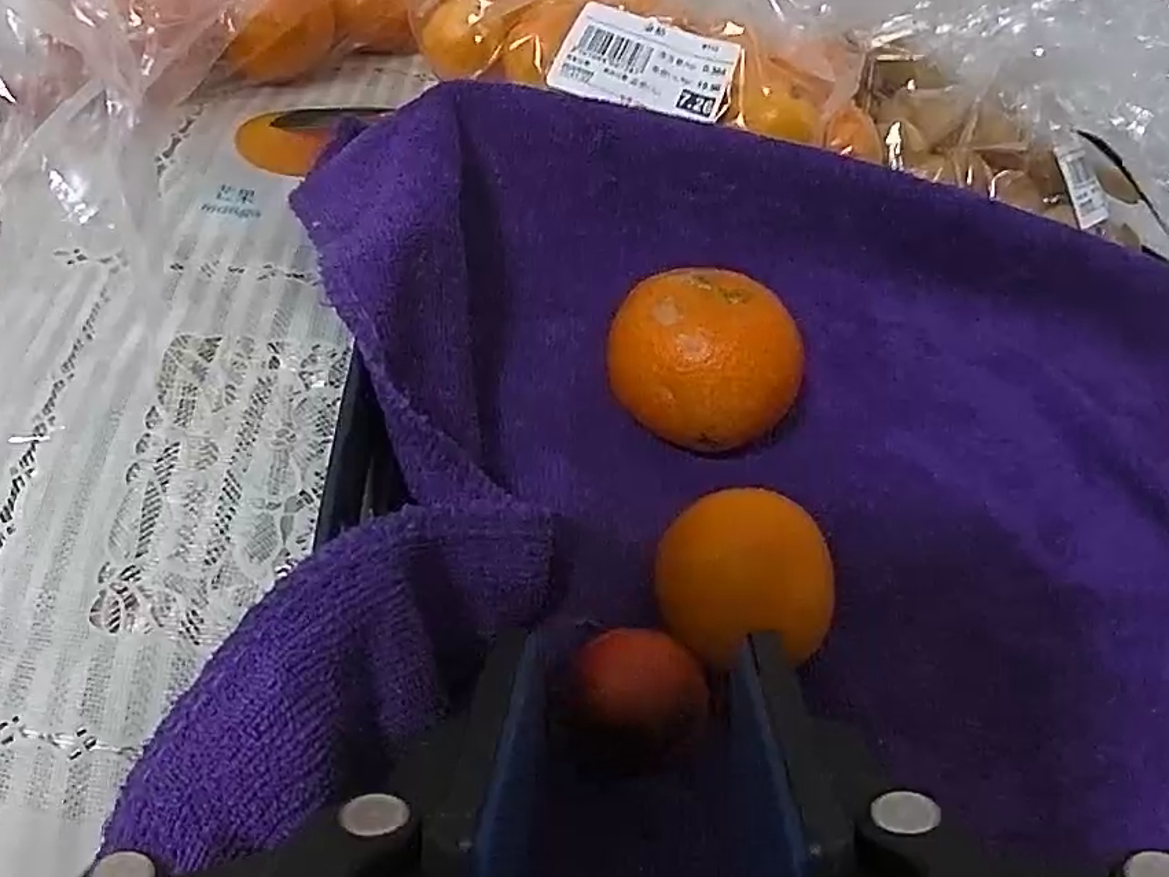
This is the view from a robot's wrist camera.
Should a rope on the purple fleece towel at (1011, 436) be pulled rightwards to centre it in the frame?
no
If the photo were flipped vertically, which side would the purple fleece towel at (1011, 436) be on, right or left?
right
